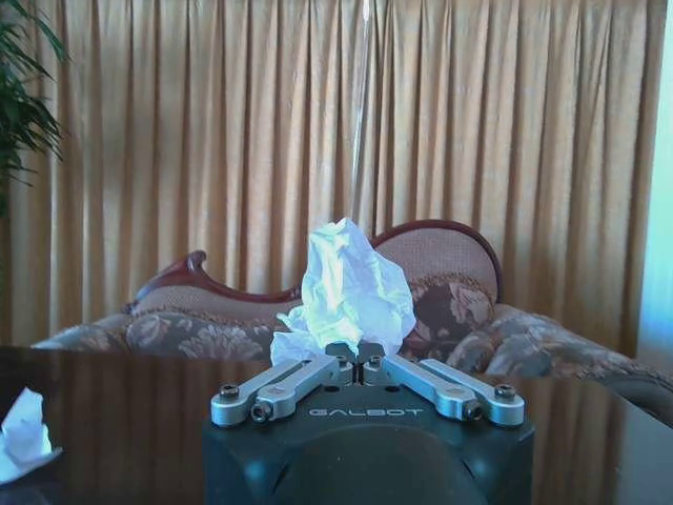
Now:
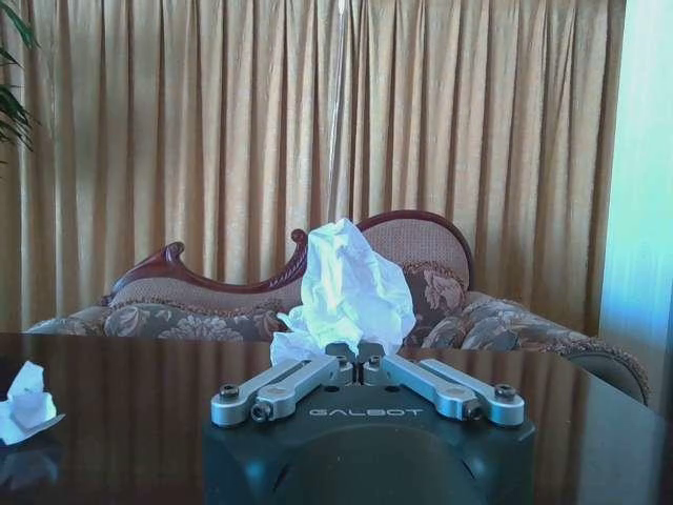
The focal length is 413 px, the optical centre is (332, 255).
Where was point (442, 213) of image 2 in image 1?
[468, 222]
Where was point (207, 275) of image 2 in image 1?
[229, 284]
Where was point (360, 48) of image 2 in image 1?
[384, 55]
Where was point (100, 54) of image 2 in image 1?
[128, 65]
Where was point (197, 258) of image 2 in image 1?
[219, 267]
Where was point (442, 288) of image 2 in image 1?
[468, 301]
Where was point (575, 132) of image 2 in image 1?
[611, 137]
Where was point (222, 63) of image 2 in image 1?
[246, 72]
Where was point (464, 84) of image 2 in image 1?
[492, 90]
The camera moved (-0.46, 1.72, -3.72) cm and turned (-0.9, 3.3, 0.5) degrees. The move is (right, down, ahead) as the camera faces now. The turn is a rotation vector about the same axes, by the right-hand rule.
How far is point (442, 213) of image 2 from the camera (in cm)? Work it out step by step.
Match in image 1: (468, 222)
Lens distortion: small
Without the rotation = (468, 222) rotated by (0.9, -3.3, -0.5) degrees = (442, 215)
Shift in y = 215 - 213 = 2 px, too small to triangulate
Depth ≈ 242.2 cm
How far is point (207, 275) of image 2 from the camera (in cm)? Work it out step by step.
Match in image 1: (229, 284)
Lens distortion: small
Without the rotation = (229, 284) rotated by (0.9, -3.3, -0.5) degrees = (204, 279)
Shift in y = 279 - 275 = 4 px, too small to triangulate
Depth ≈ 237.8 cm
